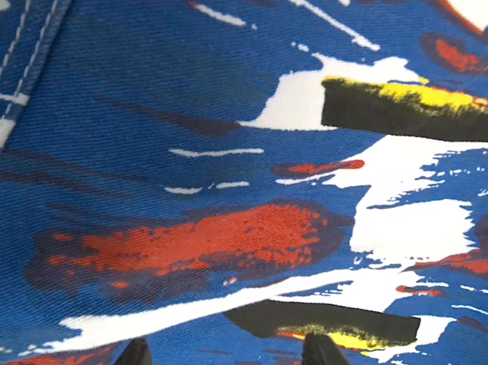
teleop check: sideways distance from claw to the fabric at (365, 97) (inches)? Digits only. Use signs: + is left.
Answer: -2.2
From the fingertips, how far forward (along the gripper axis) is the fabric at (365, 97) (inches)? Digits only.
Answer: 2.6
